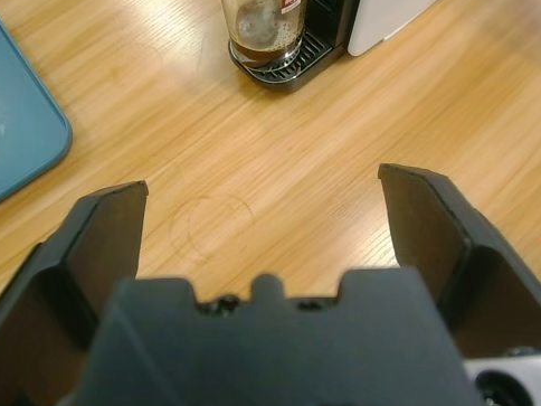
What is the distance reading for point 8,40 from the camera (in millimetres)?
355

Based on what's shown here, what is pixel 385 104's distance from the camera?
1.065 feet

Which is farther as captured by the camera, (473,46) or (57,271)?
(473,46)

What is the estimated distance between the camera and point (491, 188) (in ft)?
0.968

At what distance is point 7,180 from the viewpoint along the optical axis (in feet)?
0.993

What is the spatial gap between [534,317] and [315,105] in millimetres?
286

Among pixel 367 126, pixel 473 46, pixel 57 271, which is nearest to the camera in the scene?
pixel 57 271

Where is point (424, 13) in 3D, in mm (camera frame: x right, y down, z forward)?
(164, -202, 359)

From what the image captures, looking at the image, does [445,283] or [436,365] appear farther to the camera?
[445,283]

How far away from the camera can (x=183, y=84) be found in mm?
336

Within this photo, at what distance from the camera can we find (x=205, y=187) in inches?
11.82

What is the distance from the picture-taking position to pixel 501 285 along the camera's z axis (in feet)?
0.240

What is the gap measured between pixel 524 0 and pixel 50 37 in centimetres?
52.2

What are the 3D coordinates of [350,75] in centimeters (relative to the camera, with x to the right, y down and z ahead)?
(8.0, -12.8, 33.6)

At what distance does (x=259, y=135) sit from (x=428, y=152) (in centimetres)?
15.6

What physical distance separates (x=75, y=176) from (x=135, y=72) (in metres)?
0.124

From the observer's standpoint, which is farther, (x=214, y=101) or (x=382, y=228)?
(x=214, y=101)

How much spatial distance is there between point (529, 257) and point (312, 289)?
0.180 metres

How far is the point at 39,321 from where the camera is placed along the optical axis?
7.0 centimetres

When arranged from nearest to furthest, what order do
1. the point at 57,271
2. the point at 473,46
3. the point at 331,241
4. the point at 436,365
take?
the point at 436,365 < the point at 57,271 < the point at 331,241 < the point at 473,46

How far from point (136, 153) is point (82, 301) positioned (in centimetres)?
25.7

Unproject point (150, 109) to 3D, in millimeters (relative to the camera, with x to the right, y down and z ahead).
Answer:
(-119, -93, 327)

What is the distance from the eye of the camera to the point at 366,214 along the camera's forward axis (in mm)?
290
